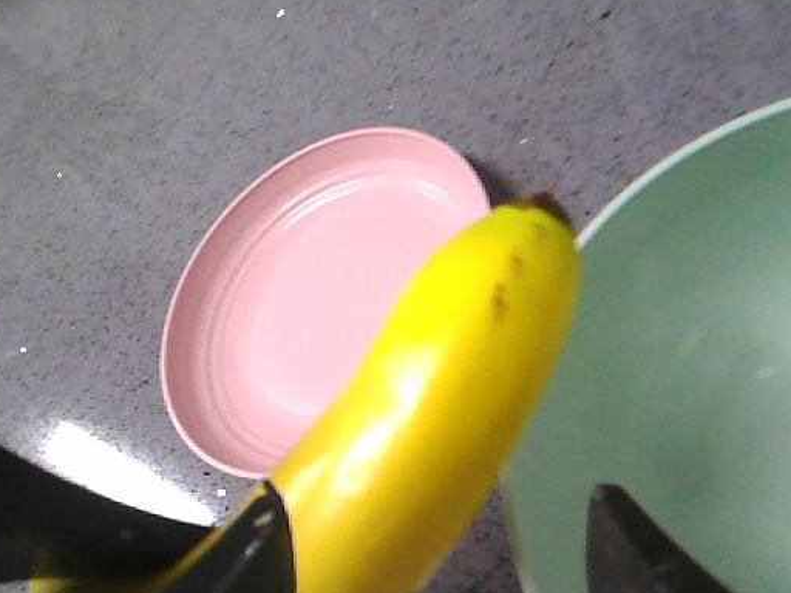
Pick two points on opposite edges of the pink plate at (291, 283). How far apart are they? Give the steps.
Real size ≈ 19.4 cm
Opposite edges: (177, 429), (418, 134)
Size in pixels = sqrt((418 - 177)^2 + (429 - 134)^2) = 381 px
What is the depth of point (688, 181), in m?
0.234
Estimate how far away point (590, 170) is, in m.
0.366
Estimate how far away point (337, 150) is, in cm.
42.9
